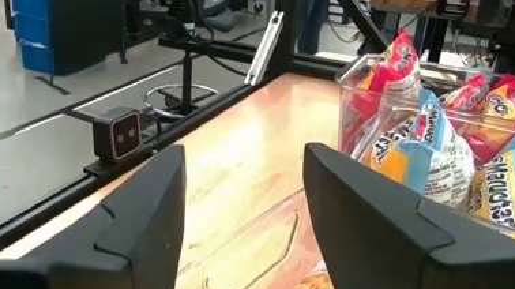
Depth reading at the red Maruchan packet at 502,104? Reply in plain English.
Approximately 42.6 centimeters.
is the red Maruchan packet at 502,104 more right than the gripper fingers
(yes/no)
yes
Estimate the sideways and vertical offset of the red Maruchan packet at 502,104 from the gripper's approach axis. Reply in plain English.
Move 27.8 centimeters right and 10.5 centimeters down.
